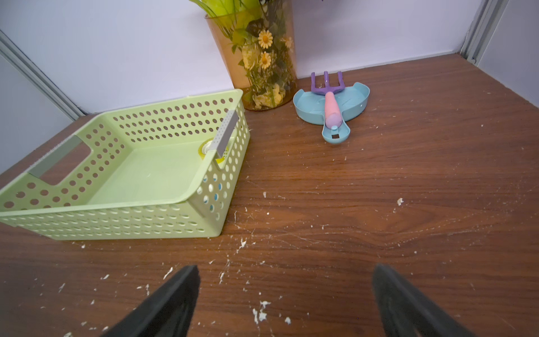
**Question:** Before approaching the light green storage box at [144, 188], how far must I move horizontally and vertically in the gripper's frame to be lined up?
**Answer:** You'd move 24.1 cm left and 8.9 cm down.

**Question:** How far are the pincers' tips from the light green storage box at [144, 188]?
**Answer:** I estimate 33.8 cm.

